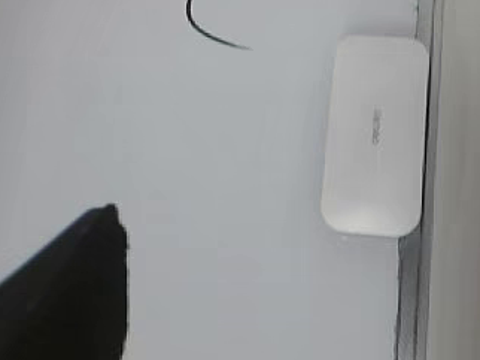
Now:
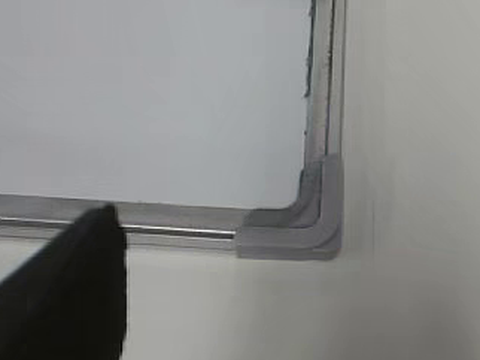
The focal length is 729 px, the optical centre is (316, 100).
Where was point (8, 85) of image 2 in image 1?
[154, 344]
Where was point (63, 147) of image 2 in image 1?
out of view
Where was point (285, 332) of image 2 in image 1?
out of view
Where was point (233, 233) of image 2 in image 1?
out of view
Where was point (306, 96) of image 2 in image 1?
out of view
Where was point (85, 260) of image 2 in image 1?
on the gripper
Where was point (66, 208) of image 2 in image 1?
out of view
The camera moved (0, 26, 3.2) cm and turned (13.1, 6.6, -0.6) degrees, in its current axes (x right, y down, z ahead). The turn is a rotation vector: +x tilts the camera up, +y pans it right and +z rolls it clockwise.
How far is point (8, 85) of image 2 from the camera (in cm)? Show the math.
Same point in image 1: (154, 344)
Lens distortion: small
Corrected for the turn = (154, 344) rotated by (-13.1, -6.6, 0.6) degrees = (34, 560)
Shift in y = 560 - 85 = 475 px
Pixels from centre = 560 - 100 = 460 px
Depth = (focal length · move down - pixels from centre · move ahead) / shift = (729 · 26 - 460 · 3.2) / 475 = (18954 - 1472) / 475 = 17482 / 475 = 36.8 cm
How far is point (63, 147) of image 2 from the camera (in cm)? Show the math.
Same point in image 1: out of view, so can't triangulate
Depth ≈ 35.5 cm
